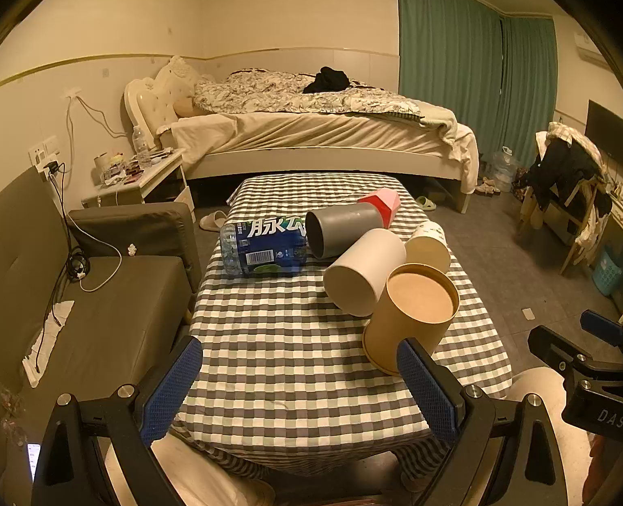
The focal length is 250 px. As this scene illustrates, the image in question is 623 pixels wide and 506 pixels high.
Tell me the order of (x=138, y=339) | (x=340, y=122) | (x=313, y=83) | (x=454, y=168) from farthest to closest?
(x=313, y=83) > (x=454, y=168) > (x=340, y=122) > (x=138, y=339)

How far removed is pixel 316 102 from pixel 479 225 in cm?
132.1

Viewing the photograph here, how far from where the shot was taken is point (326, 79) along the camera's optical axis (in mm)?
1620

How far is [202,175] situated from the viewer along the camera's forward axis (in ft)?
4.30

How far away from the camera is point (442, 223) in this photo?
1428 millimetres

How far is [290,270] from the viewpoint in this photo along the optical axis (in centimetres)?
34.6

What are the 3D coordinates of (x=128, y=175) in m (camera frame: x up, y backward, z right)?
(0.357, -0.845, -0.790)

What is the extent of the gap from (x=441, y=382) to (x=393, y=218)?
1.275 ft

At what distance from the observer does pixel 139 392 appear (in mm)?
58

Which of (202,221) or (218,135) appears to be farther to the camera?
(202,221)

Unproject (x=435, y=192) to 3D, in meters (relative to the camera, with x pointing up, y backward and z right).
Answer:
(0.452, -1.631, 0.902)

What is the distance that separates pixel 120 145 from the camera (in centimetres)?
101.9

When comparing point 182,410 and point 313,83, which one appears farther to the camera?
point 313,83

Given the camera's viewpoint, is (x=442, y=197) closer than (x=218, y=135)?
No

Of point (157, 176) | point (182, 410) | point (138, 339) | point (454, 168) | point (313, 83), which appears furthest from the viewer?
point (313, 83)

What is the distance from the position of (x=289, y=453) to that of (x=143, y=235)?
30.14 inches

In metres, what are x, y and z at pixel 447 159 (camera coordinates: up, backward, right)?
(0.587, -1.302, 0.841)

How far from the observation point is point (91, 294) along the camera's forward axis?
544 mm

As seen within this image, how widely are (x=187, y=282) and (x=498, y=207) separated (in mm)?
2335

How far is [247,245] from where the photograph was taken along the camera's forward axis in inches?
11.91

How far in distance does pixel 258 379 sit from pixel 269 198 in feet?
1.25

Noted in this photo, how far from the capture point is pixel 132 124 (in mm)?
1074

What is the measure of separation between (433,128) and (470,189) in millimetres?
485
